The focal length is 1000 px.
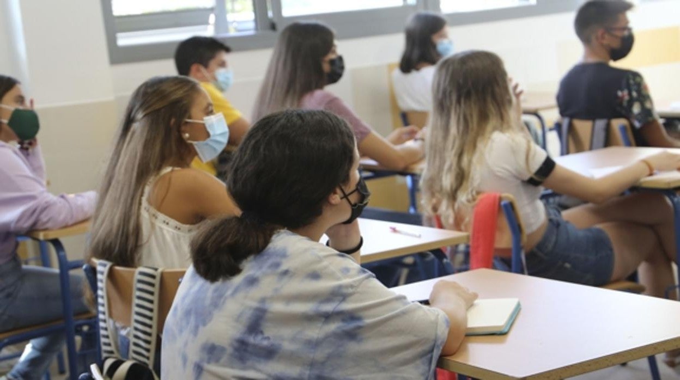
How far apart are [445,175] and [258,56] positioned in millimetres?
2568

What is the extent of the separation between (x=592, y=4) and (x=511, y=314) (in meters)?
3.34

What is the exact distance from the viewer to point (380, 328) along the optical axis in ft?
5.62

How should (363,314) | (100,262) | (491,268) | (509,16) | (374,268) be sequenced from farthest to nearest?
(509,16)
(374,268)
(491,268)
(100,262)
(363,314)

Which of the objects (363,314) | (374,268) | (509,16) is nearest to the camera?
(363,314)

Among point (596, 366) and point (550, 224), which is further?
point (550, 224)

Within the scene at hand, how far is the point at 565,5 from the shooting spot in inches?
285

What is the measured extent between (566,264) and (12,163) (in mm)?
1975

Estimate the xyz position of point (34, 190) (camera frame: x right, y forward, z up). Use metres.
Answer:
(-1.09, 3.57, 0.00)

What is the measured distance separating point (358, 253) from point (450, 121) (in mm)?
1350

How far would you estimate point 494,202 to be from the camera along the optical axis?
315 centimetres

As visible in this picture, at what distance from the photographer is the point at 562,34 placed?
23.5 feet

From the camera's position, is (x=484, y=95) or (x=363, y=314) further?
(x=484, y=95)

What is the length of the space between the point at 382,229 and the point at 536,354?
146cm

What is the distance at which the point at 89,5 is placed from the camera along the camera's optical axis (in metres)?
4.86

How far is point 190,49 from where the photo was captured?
15.7 feet

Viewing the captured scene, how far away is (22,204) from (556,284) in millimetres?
2065

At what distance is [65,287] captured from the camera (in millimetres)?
3436

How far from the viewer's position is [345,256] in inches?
69.7

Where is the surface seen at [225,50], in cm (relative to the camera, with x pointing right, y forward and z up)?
(-56, 487, 68)

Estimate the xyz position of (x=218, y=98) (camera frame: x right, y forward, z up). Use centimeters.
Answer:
(-53, 439, 40)

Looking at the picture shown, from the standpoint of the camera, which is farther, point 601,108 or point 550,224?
point 601,108

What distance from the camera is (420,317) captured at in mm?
1773
